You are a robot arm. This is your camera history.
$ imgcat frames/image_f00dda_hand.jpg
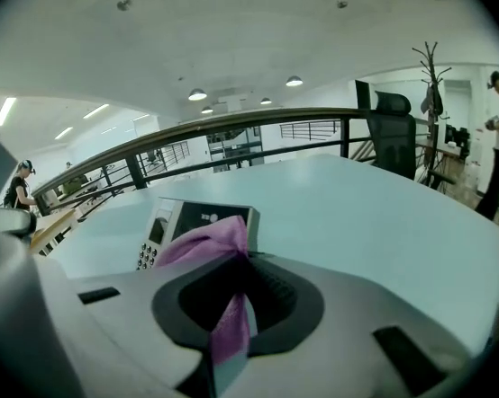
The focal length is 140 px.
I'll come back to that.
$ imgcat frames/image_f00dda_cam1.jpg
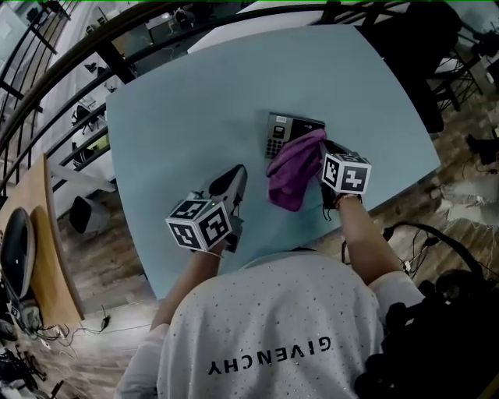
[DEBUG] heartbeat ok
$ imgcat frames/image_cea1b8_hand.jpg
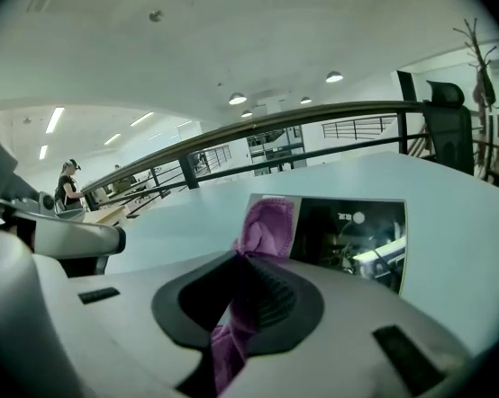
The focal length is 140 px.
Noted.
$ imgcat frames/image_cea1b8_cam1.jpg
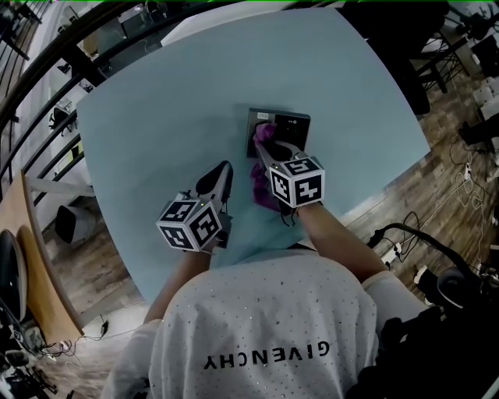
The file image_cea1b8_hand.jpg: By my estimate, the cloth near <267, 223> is twelve centimetres from the camera.
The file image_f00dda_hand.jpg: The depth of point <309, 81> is three hundred fifty-nine centimetres.
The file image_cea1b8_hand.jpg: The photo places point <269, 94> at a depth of four hundred ninety-two centimetres.
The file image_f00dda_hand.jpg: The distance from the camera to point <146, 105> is two hundred sixty-seven centimetres.
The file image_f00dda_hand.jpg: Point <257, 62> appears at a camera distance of three hundred seven centimetres.
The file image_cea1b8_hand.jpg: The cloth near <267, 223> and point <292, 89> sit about six hundred eighty-nine centimetres from each other.
